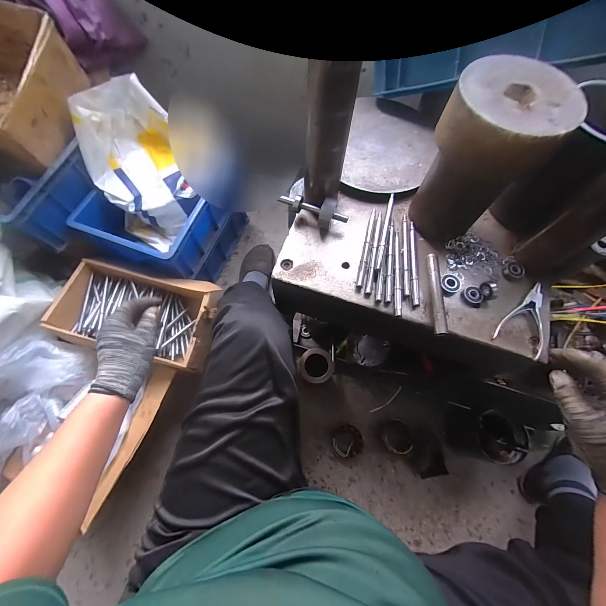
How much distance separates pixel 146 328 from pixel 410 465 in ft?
2.412

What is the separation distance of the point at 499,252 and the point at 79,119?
0.916 meters

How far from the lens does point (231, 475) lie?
1.257 feet

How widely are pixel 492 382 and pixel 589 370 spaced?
1.027ft

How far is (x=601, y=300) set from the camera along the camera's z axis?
0.584 meters

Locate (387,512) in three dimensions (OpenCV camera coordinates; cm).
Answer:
(21.3, 52.9, 73.1)

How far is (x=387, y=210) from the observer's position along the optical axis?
524 mm

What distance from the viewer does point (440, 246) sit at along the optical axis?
1.708ft

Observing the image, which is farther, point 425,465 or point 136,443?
point 425,465

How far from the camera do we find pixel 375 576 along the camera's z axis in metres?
0.284

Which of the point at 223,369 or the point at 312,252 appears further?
the point at 312,252

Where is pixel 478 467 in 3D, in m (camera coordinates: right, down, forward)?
(0.459, 0.431, 0.757)

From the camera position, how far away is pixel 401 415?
0.797 m

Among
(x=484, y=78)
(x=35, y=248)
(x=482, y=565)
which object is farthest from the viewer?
(x=35, y=248)

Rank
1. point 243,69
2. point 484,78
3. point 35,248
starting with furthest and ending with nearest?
point 243,69, point 35,248, point 484,78

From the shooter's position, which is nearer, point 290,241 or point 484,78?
point 484,78

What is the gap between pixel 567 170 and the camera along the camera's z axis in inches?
16.47

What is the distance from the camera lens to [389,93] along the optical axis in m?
0.600

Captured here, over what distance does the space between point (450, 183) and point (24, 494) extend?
0.639 m

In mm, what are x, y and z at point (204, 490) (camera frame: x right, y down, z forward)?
(-130, 247, 380)

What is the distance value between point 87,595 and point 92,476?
578 millimetres

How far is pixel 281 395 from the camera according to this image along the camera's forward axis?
41.3 centimetres

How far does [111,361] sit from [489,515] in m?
0.927
